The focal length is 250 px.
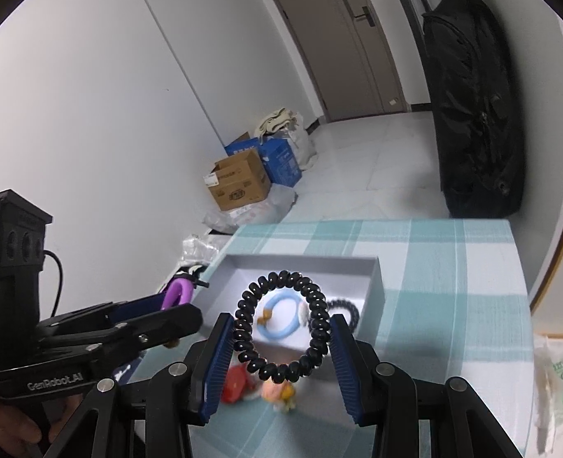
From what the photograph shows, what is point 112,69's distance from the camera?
807mm

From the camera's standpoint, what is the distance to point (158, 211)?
3.595 ft

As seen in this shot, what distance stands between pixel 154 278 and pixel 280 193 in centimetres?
75.8

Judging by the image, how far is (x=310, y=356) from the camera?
99 millimetres

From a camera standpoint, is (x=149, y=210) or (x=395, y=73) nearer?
(x=149, y=210)

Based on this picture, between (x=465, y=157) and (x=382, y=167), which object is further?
(x=382, y=167)

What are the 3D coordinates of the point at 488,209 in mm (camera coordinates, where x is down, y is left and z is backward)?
(-47, -372, -346)

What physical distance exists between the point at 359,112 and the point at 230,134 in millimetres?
1475

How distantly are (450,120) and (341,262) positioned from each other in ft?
1.065

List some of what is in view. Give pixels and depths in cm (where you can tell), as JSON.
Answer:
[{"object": "black spiral hair tie", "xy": [281, 326]}, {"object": "small pale figure charm", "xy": [281, 394], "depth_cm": 18.5}]

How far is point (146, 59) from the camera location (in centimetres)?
94.4

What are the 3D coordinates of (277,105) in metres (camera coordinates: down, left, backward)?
(-1.015, 0.032, -1.904)

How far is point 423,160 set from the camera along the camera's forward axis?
125.6 cm

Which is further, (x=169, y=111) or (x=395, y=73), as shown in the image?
(x=395, y=73)

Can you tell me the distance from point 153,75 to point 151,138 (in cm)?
35.7

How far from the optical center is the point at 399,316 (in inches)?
8.48

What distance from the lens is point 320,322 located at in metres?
0.112

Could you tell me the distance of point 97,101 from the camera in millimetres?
786
